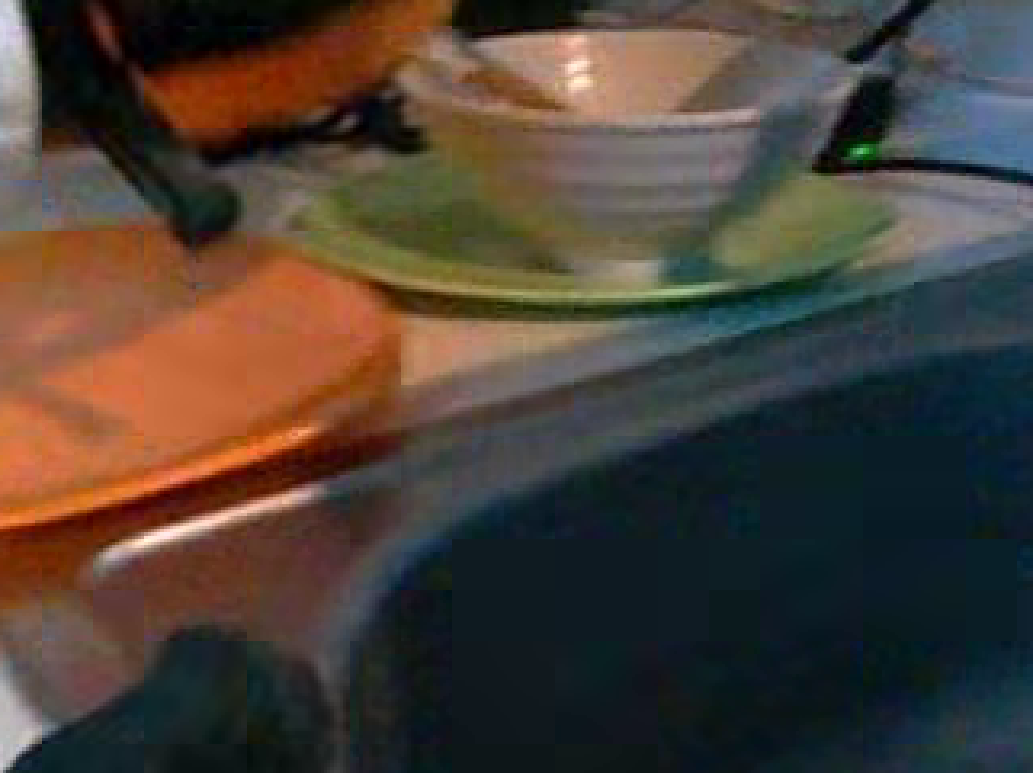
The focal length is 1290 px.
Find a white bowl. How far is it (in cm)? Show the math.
Location: (617, 187)
Endpoints: (444, 153), (813, 153)
Span in the image = 813 - 444 = 369 px
Actual span ~ 12.3 cm
Distance from the camera = focal length * actual span / span in the image = 1290 * 12.3 / 369 = 43.0 cm
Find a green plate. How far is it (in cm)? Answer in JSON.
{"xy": [405, 222], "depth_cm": 49.6}
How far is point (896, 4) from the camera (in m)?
0.587
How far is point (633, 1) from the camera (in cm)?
73.7
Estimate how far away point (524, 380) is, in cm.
38.9
